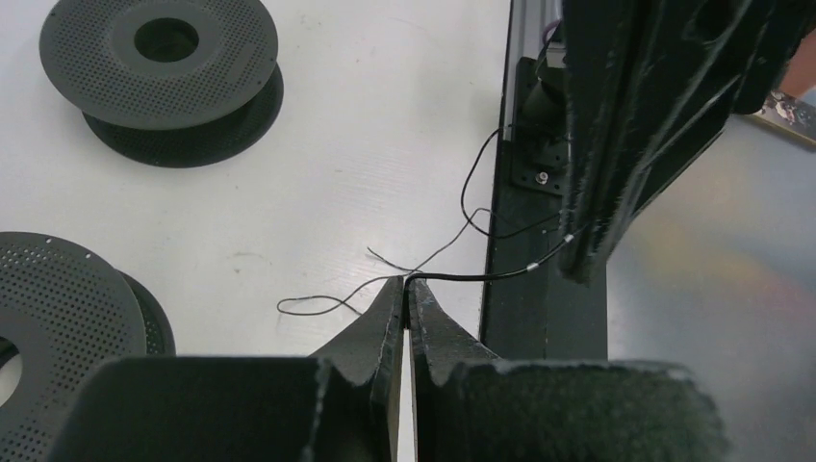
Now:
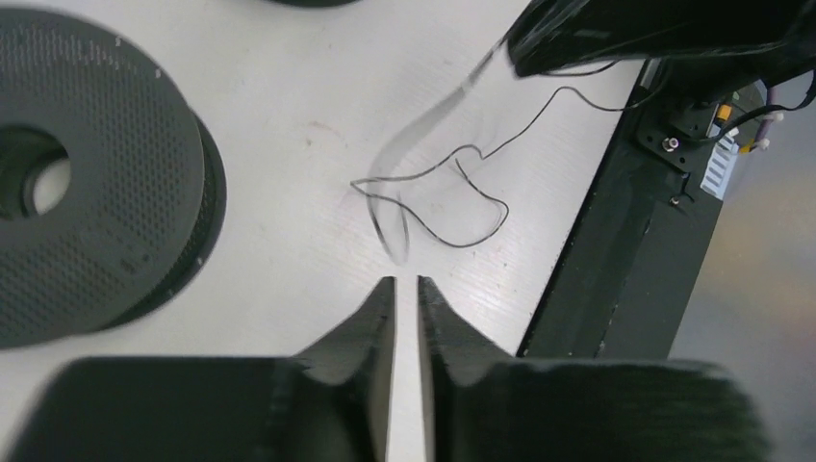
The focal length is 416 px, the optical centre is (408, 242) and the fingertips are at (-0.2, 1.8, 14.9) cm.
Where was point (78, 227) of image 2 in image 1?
[35, 410]
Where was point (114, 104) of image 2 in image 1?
[53, 292]
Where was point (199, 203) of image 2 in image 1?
[145, 352]
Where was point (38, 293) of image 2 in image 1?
out of view
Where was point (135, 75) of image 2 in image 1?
[67, 263]
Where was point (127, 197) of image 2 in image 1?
[78, 368]
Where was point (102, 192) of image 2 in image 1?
[54, 372]
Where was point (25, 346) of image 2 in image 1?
out of view
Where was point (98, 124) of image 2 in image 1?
[41, 314]
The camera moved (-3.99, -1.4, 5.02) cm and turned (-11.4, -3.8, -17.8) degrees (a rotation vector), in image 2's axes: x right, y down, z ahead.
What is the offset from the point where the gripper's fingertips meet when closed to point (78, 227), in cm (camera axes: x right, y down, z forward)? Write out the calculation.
In image 1: (35, 410)
Lens distortion: small
Corrected for the turn = (35, 410) rotated by (11.4, 3.8, 17.8) degrees = (74, 209)
Shift in y = 209 - 227 = -18 px
Pixels from centre = 209 - 242 = -33 px
Depth = (focal length * move down - pixels from centre * move ahead) / shift = (416 * (-1.4) - (-33) * 5.02) / (-18) = (-582.4 - (-165.66)) / (-18) = -416.74 / (-18) = 23.2 cm
Right of the camera = (x - centre x) * depth / focal length = (78 - 408) * 23.2 / 416 = -18.4 cm
Down from the camera = (y - centre y) * depth / focal length = (227 - 242) * 23.2 / 416 = -0.8 cm
From the fingertips = (right, down, depth) - fingertips = (-18.4, -0.8, 23.2) - (-0.2, 1.8, 14.9) = (-18.2, -2.6, 8.3) cm
Between the fingers? no
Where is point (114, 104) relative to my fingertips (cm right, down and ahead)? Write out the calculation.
In image 1: (53, 292)
Lens distortion: small
Corrected for the turn = (53, 292) rotated by (11.4, 3.8, 17.8) degrees = (105, 106)
Shift in x = 105 - 114 = -9 px, too small to triangulate
Depth by eye: about 24.4 cm
Right of the camera: about -17.4 cm
Down from the camera: about -8.3 cm
From the fingertips = (right, down, depth) - fingertips = (-17.4, -8.3, 24.4) - (-0.2, 1.8, 14.9) = (-17.2, -10.1, 9.5) cm
Between the fingers? no
